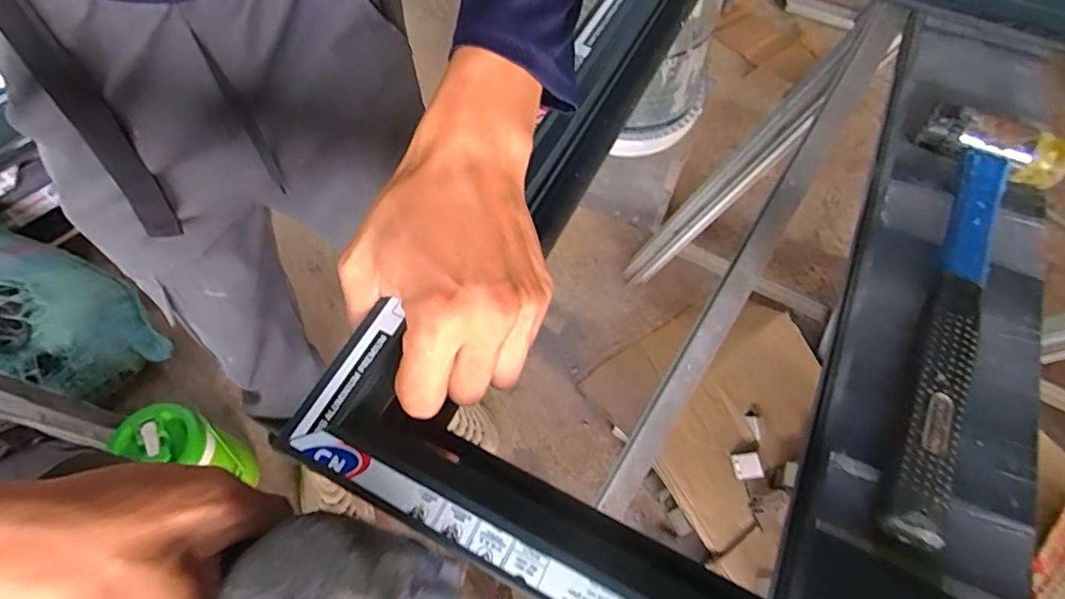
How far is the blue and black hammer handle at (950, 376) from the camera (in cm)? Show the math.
Edges: (975, 151), (910, 544)
Actual span ≈ 22.1 cm
Span in pixels = √((975 - 910)² + (544 - 151)²) = 398 px
Focal length ≈ 560 px
Distance = focal length · actual span / span in pixels = 560 · 22.1 / 398 = 31.1 cm
